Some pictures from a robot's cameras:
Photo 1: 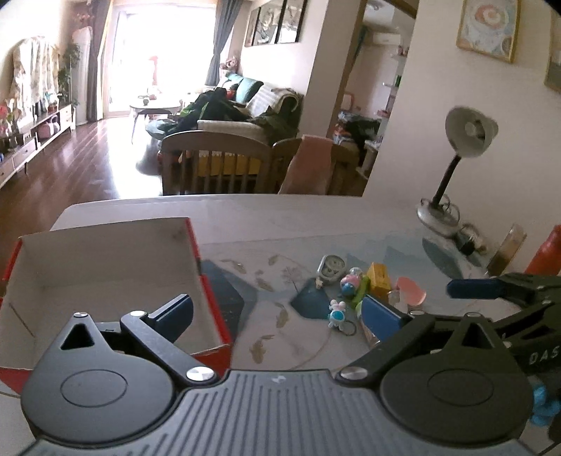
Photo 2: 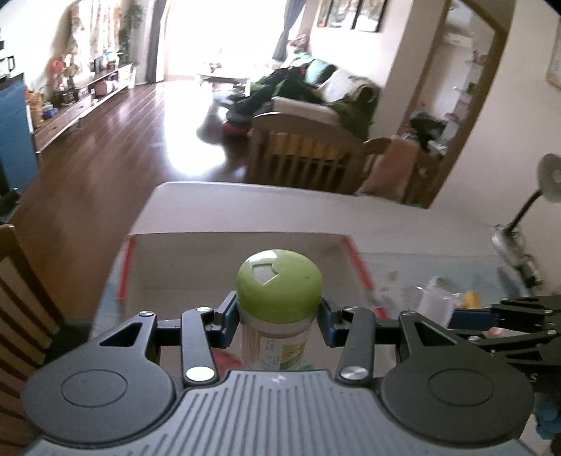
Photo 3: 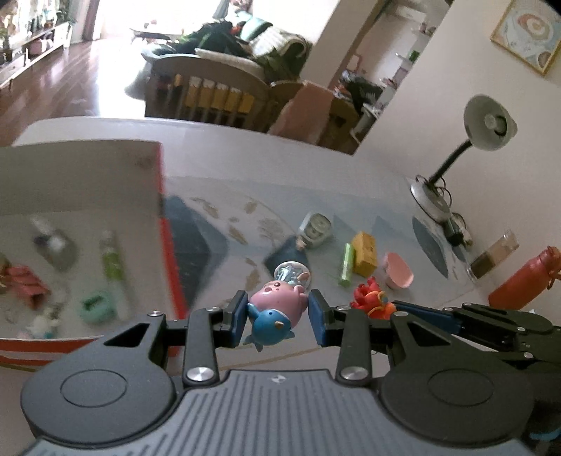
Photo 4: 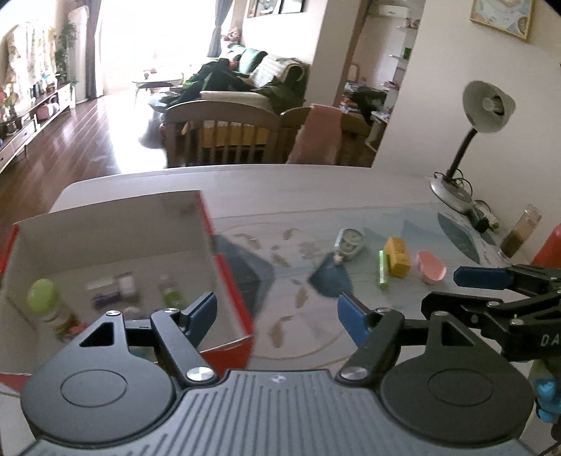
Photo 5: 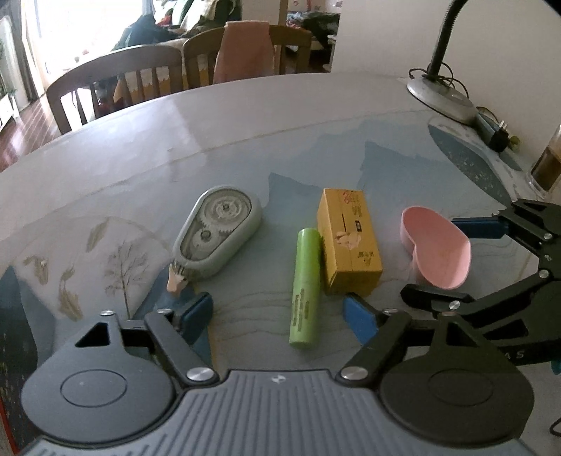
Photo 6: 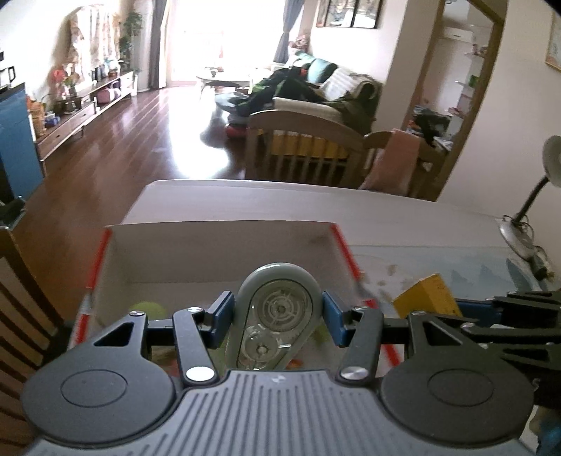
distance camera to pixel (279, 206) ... 20.0 inches.
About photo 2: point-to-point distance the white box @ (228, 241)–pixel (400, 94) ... 85.3 inches.
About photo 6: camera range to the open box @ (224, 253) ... 12.6 inches.
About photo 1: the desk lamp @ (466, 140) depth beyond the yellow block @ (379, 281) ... 3.5 inches.
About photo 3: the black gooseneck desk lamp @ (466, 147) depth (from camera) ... 24.3 inches.
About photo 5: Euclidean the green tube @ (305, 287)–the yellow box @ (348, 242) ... 1.5 inches.
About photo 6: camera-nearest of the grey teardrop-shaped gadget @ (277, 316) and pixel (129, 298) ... The grey teardrop-shaped gadget @ (277, 316).
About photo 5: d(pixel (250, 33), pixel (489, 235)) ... 33.9 inches.
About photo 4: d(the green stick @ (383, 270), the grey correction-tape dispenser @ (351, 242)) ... 3.0 inches.
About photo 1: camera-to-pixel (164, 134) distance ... 85.3 inches.
